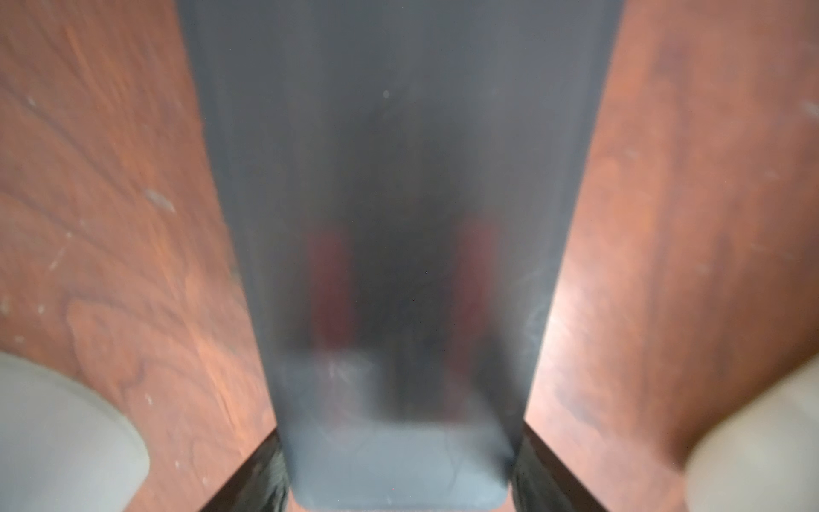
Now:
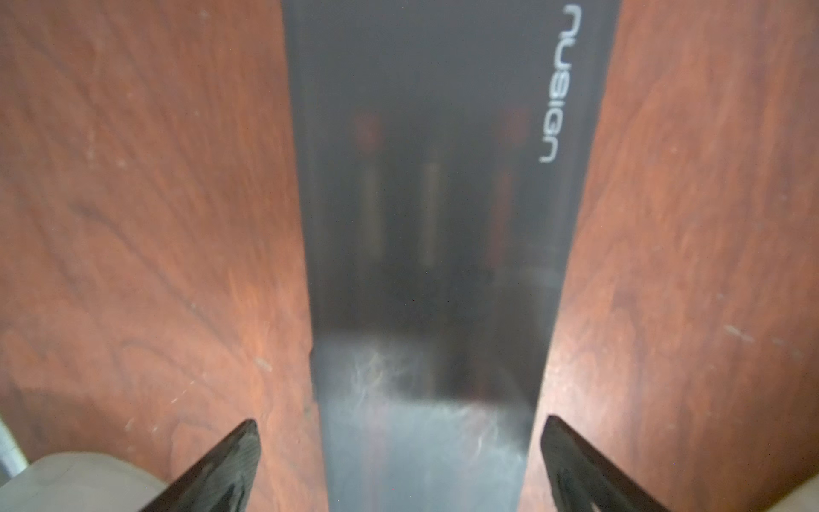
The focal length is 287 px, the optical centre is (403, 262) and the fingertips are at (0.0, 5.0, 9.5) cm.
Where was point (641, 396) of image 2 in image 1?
[672, 227]
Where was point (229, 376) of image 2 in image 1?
[117, 222]
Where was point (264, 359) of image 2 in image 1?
[159, 191]
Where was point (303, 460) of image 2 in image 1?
[242, 340]
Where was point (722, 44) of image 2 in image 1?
out of view
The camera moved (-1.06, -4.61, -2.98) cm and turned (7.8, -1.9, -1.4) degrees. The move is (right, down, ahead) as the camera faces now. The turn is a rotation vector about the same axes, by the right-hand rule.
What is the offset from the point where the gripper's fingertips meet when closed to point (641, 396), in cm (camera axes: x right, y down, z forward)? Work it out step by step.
In image 1: (672, 227)
Lens distortion: small, but non-square pixels can throw off triangulation
Depth by eye ~ 11.4 cm
Right of the camera ~ 9.5 cm
Down from the camera ~ 5.0 cm
Offset = (right, down, depth) - fingertips = (9.5, 5.0, 11.4) - (0.0, 5.0, 9.5) = (9.5, 0.0, 1.9) cm
Between the fingers? no
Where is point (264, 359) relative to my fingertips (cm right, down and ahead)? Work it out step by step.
In image 1: (159, 191)
Lens distortion: small, but non-square pixels can throw off triangulation
Depth by eye ~ 11.8 cm
Right of the camera ~ -5.7 cm
Down from the camera ~ 3.7 cm
Offset = (right, down, depth) - fingertips = (-5.7, 3.7, 11.8) - (0.0, 5.0, 9.5) = (-5.7, -1.3, 2.3) cm
Between the fingers? no
